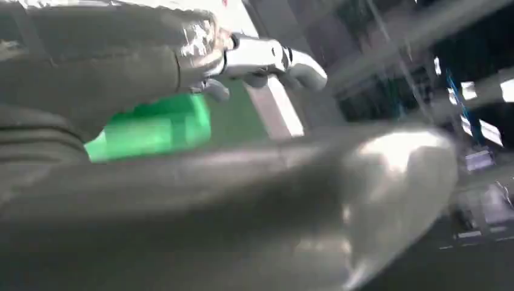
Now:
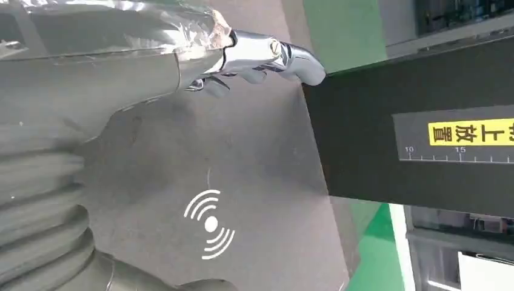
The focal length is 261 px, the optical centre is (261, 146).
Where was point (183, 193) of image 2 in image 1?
out of view
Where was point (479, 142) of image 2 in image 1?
out of view
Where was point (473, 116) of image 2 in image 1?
out of view
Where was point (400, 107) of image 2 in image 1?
out of view
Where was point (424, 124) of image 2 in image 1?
out of view
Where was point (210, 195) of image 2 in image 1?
out of view
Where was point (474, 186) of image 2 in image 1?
out of view
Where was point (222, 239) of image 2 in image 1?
out of view
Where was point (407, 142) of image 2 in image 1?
out of view
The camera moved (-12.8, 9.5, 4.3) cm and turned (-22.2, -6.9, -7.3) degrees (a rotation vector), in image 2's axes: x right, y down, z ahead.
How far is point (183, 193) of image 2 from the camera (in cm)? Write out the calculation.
Same point in image 1: out of view, so can't triangulate
Depth by eye ≈ 17.9 cm
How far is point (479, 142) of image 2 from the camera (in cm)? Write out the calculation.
Same point in image 1: out of view, so can't triangulate
Depth by eye ≈ 19.9 cm
